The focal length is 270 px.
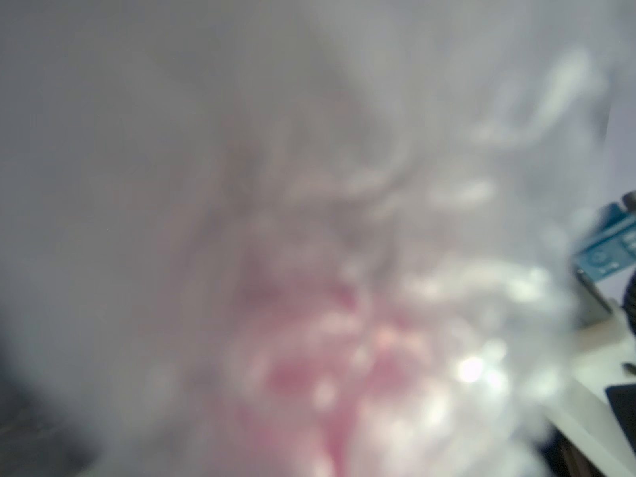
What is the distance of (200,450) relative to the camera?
2.55 inches

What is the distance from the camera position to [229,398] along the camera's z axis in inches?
4.35

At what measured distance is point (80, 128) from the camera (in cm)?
7.4

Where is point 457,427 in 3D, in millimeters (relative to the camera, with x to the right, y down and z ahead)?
(39, 49, 72)

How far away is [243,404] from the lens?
0.279ft

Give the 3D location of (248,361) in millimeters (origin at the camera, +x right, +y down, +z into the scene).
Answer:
(-27, 46, 110)

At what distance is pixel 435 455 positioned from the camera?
16.6 centimetres

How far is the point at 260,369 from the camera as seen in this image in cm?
11.4

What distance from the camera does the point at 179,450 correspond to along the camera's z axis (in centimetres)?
10.4

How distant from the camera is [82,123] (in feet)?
0.24

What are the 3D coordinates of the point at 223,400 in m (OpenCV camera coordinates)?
(-0.036, 0.060, 0.109)

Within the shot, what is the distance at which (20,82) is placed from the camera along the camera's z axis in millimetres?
67
